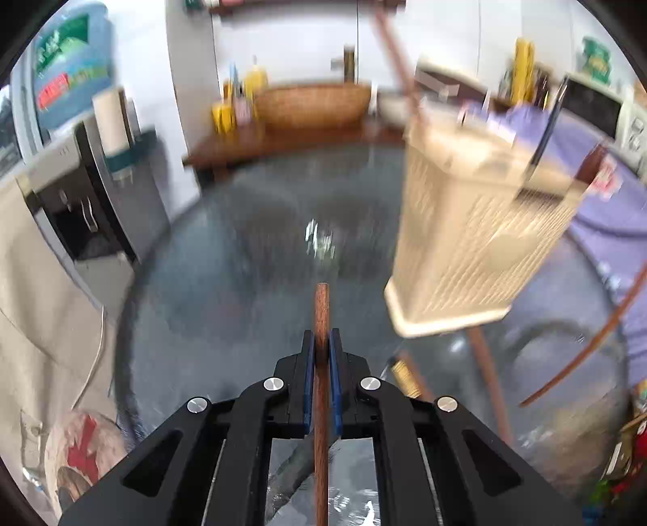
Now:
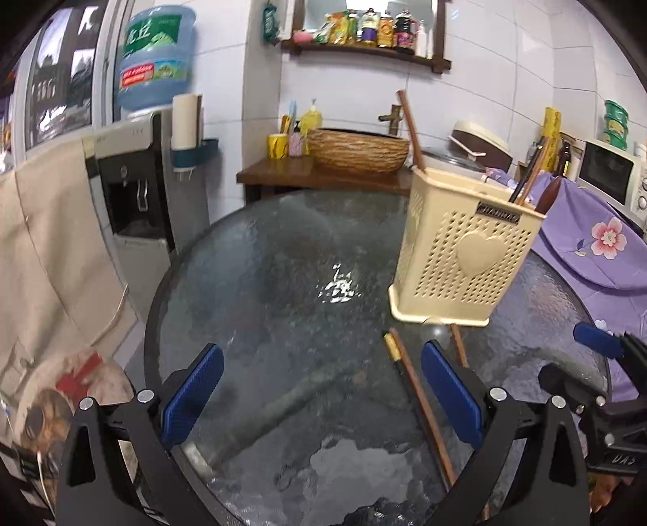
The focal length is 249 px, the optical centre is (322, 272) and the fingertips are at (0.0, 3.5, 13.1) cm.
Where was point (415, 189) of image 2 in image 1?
[418, 169]
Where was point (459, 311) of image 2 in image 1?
[478, 309]
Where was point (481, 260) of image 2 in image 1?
[511, 257]
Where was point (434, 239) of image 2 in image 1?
[455, 243]
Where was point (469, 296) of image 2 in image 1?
[491, 293]
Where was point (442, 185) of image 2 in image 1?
[468, 176]
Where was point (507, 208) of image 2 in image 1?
[549, 193]
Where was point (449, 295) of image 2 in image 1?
[468, 297]
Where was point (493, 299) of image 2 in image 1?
[516, 289]
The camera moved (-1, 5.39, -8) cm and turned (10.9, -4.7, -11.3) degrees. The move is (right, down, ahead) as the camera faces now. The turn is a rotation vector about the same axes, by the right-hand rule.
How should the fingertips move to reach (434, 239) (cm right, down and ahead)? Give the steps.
In image 1: (455, 243)
Lens distortion: noticeable, but triangulation still works here
Corrected for the turn = (455, 243) rotated by (-10.9, 4.7, 11.3) degrees = (482, 320)
Parallax in y = 320 - 239 = 81 px
Pixels from centre = 320 - 272 = 48 px
Depth = (focal length * move down - pixels from centre * move ahead) / parallax = (249 * 5.39 - 48 * (-8)) / 81 = (1342.11 - (-384)) / 81 = 1726.11 / 81 = 21.3 cm
Right of the camera ≈ 10.3 cm
Down from the camera ≈ -3.0 cm
From the fingertips = (right, down, depth) - fingertips = (10.3, -3.0, 21.3) - (0.0, 3.5, 13.1) = (10.3, -6.5, 8.2) cm
Would closing now pinch that exact spot? no
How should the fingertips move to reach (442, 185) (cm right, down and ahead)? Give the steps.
In image 1: (468, 176)
Lens distortion: too large to triangulate
Depth by eye ≈ 17.3 cm
Right of the camera ≈ 9.5 cm
Down from the camera ≈ -6.9 cm
From the fingertips = (right, down, depth) - fingertips = (9.5, -6.9, 17.3) - (0.0, 3.5, 13.1) = (9.5, -10.4, 4.2) cm
Would closing now pinch that exact spot? no
